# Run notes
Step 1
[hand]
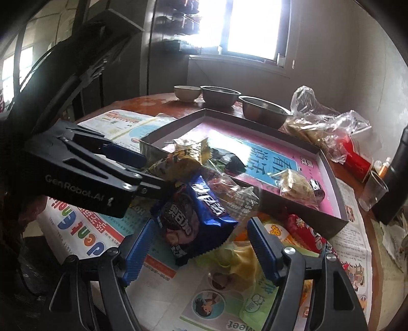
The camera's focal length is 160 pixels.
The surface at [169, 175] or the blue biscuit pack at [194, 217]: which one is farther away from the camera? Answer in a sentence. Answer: Given the surface at [169, 175] and the blue biscuit pack at [194, 217], the farther one from the lens is the surface at [169, 175].
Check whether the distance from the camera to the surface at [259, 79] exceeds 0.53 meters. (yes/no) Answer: yes
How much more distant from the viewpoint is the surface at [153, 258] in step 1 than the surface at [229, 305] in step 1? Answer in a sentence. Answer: The range offset of the surface at [153, 258] in step 1 beyond the surface at [229, 305] in step 1 is 0.027 meters.
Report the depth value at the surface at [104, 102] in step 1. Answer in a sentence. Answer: As far as I can tell, the surface at [104, 102] in step 1 is 1.024 meters from the camera.
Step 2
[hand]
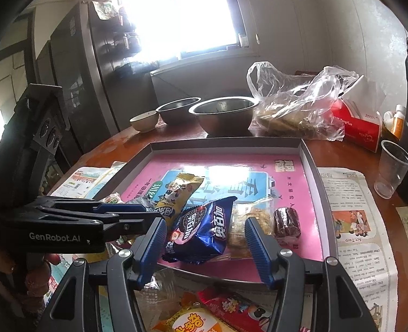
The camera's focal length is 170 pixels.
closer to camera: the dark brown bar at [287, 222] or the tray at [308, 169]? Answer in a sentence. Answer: Comparing how far the dark brown bar at [287, 222] and the tray at [308, 169] are from the camera, the nearer is the dark brown bar.
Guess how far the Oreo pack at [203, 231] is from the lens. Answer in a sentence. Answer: The depth of the Oreo pack at [203, 231] is 0.121 meters.
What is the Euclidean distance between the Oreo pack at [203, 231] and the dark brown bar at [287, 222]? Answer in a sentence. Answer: The straight-line distance between the Oreo pack at [203, 231] and the dark brown bar at [287, 222] is 0.076 meters.
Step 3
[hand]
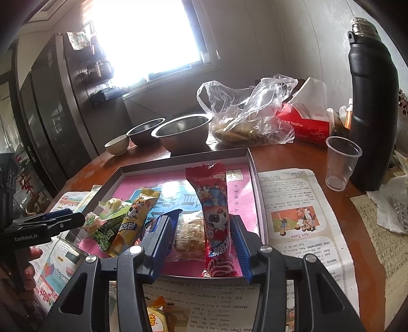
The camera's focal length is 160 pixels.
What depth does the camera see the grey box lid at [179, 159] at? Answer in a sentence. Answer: The depth at the grey box lid at [179, 159] is 0.316 meters.
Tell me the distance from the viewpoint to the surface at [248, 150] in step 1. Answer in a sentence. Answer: Seen from the camera, the surface at [248, 150] in step 1 lies at a depth of 0.276 meters.
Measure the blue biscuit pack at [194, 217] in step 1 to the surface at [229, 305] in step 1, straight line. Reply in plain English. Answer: Straight-line distance, the blue biscuit pack at [194, 217] in step 1 to the surface at [229, 305] in step 1: 0.084 meters.
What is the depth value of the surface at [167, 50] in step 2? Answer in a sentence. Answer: The surface at [167, 50] in step 2 is at a depth of 1.194 meters.
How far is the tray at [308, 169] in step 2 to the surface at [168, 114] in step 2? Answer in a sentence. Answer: As the crow flies, the tray at [308, 169] in step 2 to the surface at [168, 114] in step 2 is 0.447 meters.
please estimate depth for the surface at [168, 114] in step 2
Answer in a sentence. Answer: Seen from the camera, the surface at [168, 114] in step 2 lies at a depth of 0.518 meters.
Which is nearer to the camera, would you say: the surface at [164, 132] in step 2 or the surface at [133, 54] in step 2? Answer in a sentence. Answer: When the surface at [164, 132] in step 2 and the surface at [133, 54] in step 2 are compared by distance to the camera, the closer is the surface at [164, 132] in step 2.
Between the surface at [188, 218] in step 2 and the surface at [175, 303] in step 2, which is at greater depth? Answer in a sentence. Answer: Measured from the camera, the farther of the surface at [188, 218] in step 2 and the surface at [175, 303] in step 2 is the surface at [188, 218] in step 2.
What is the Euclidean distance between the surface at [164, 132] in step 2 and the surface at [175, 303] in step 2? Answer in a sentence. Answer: Measured point to point, the surface at [164, 132] in step 2 and the surface at [175, 303] in step 2 are 0.490 meters apart.
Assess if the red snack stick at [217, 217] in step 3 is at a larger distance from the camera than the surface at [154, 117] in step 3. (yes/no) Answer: no
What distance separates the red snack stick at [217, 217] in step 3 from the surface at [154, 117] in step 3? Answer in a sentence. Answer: The vector from the red snack stick at [217, 217] in step 3 to the surface at [154, 117] in step 3 has a length of 1.408 meters.
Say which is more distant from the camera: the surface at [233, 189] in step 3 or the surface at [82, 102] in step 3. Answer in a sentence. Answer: Of the surface at [233, 189] in step 3 and the surface at [82, 102] in step 3, the more distant from the viewpoint is the surface at [82, 102] in step 3.
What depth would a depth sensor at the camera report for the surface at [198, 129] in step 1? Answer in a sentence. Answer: Looking through the camera, the surface at [198, 129] in step 1 is about 0.318 meters away.
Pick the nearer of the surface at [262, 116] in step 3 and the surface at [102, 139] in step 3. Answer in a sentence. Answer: In the depth comparison of the surface at [262, 116] in step 3 and the surface at [102, 139] in step 3, the closer one is the surface at [262, 116] in step 3.
